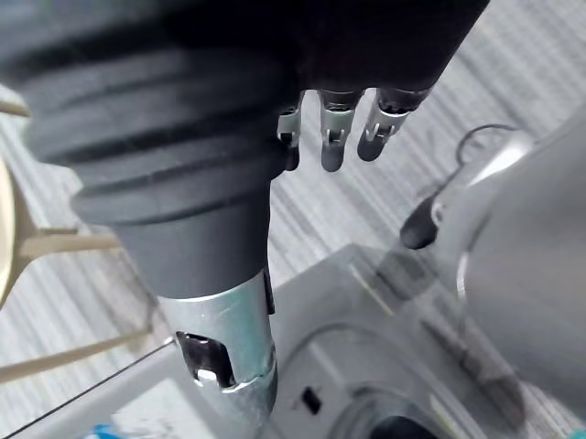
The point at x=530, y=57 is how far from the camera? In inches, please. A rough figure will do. 20 in
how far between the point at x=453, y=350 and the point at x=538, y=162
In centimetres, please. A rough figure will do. 52 cm
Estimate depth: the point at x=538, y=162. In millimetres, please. 150 mm
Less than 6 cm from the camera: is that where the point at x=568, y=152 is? no
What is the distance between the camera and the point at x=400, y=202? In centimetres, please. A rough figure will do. 56 cm
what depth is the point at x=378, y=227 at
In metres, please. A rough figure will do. 0.58 m
